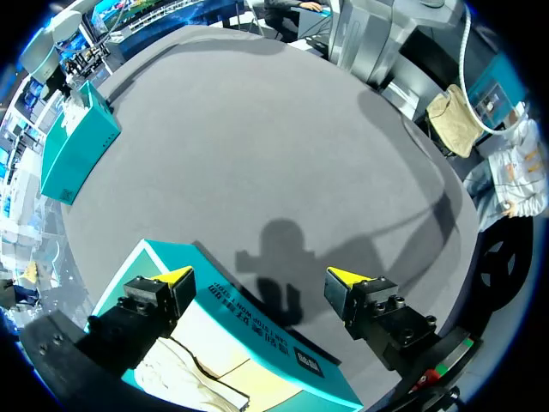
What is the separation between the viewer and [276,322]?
262 mm

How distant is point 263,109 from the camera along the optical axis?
14.22 inches

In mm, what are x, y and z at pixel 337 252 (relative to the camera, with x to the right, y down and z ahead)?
(118, 81, 290)

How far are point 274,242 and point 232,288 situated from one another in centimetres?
10.2

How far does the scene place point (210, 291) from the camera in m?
0.190

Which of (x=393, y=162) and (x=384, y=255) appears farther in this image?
(x=393, y=162)

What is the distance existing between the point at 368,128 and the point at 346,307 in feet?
1.336

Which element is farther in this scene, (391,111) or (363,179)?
(391,111)

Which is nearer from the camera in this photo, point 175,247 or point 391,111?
point 175,247

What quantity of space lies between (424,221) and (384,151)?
0.188m

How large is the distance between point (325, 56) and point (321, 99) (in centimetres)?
73.4

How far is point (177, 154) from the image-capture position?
0.336m

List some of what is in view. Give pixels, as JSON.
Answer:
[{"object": "beige shoe", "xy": [184, 378]}]

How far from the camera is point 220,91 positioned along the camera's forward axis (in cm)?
38.0

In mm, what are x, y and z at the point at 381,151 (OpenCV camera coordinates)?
(251, -121, 338)

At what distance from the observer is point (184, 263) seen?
198 millimetres

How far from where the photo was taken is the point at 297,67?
40.5 cm

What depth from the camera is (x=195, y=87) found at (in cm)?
38.8
